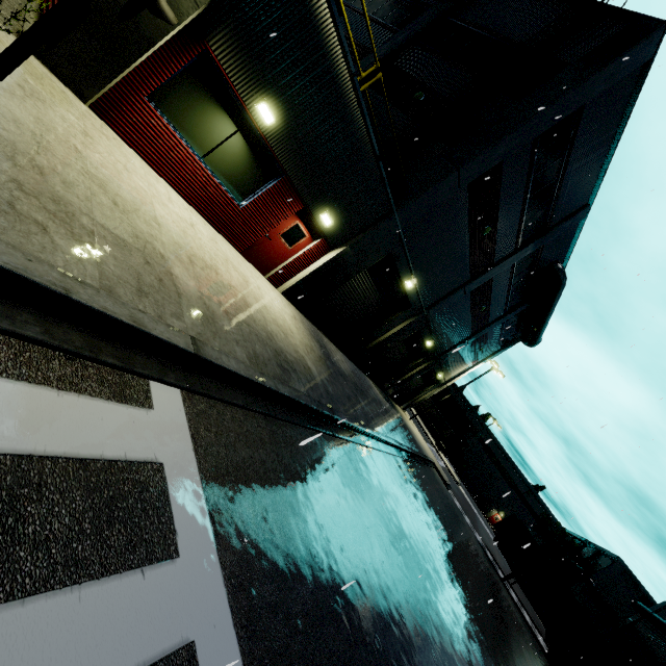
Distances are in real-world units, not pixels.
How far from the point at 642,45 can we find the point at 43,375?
17.4m

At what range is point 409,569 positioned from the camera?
25.3 ft

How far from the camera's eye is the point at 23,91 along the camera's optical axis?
4406 mm

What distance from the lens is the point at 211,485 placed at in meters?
3.60

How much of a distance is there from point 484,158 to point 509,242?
689cm

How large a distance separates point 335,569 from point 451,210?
1251 cm

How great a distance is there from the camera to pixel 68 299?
3.00 m

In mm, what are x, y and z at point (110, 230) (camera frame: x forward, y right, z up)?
(4297, -2867, 1323)

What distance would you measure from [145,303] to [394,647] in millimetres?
6122

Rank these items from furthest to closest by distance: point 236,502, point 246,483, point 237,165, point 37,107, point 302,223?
point 302,223 → point 237,165 → point 37,107 → point 246,483 → point 236,502

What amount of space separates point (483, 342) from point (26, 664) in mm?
29706

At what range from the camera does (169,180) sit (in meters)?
7.80

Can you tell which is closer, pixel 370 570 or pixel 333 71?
pixel 370 570

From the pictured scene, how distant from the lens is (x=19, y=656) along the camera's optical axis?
5.51ft

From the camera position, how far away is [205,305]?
5559 millimetres

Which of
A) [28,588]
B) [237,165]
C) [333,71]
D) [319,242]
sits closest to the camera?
[28,588]

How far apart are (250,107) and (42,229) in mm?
5870

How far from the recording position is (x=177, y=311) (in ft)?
15.1

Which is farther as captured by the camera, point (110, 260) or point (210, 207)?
point (210, 207)

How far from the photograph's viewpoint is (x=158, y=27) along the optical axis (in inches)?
224

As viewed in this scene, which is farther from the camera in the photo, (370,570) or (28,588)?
(370,570)

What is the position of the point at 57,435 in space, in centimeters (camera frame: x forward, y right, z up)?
(248, -205, -76)

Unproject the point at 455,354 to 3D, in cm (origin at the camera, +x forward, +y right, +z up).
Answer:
(2688, 987, -172)
